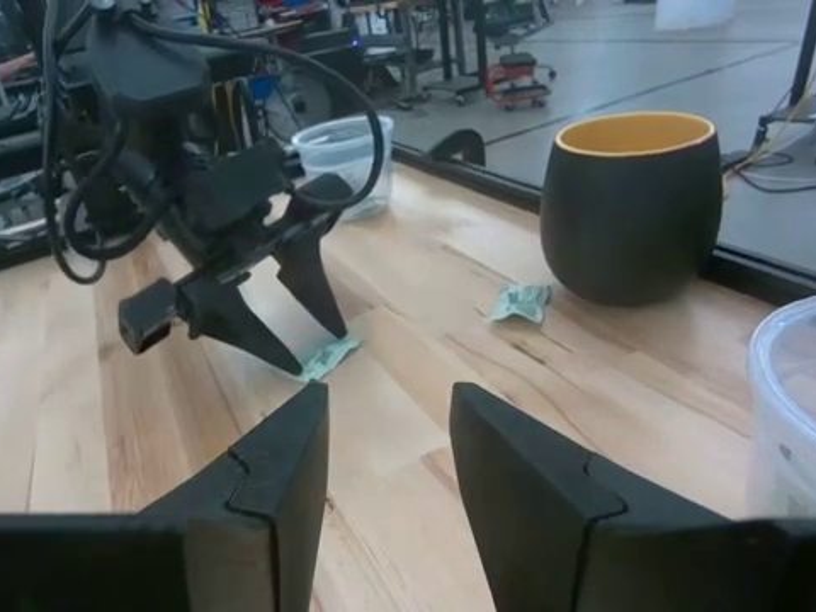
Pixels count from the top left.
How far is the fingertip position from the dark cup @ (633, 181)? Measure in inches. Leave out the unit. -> 10.5
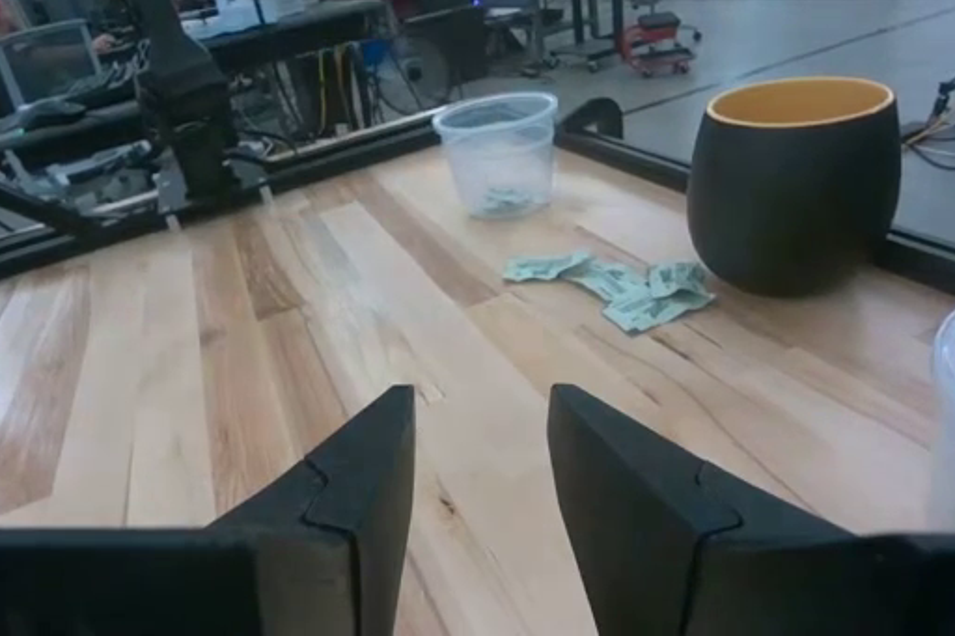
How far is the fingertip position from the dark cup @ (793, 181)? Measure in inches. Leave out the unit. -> 10.7
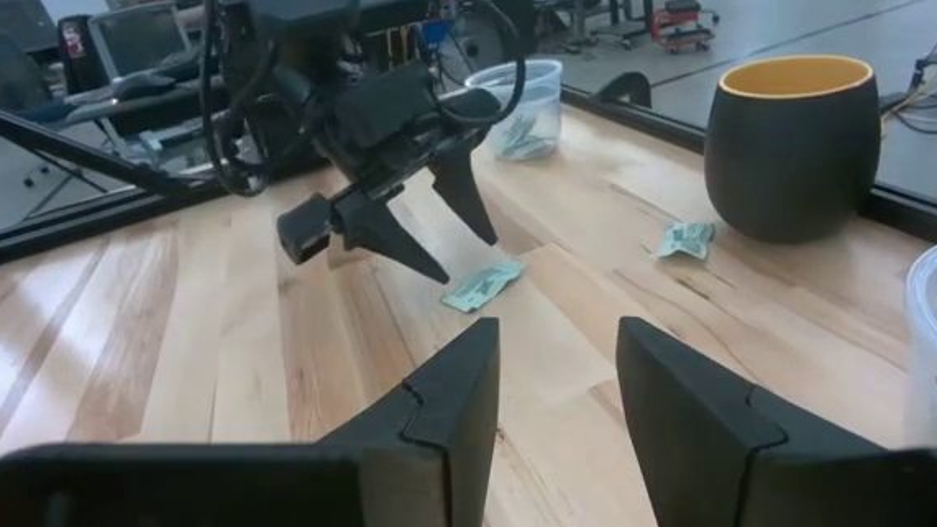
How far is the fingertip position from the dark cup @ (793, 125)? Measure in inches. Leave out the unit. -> 10.5
